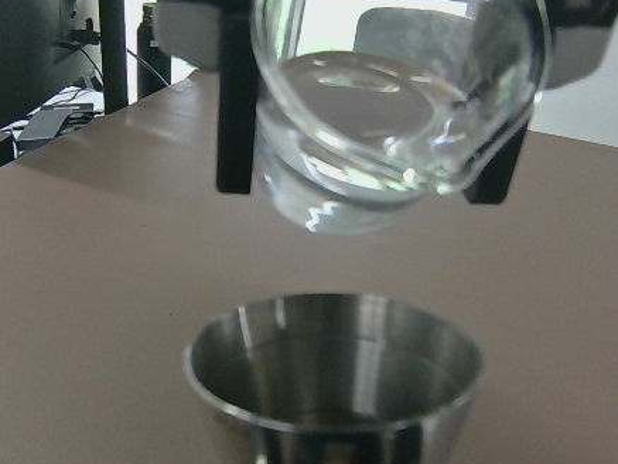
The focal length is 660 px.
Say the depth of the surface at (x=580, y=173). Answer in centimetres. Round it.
The camera is 104 centimetres from the surface at (x=580, y=173).
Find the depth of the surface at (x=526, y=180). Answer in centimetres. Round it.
99 centimetres or so.
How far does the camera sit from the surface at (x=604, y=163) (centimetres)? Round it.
109 centimetres, roughly.
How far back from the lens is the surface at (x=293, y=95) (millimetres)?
That's 136 millimetres.
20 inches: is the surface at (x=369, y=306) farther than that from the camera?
Nope.
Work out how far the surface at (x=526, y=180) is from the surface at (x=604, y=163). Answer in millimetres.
~193 millimetres
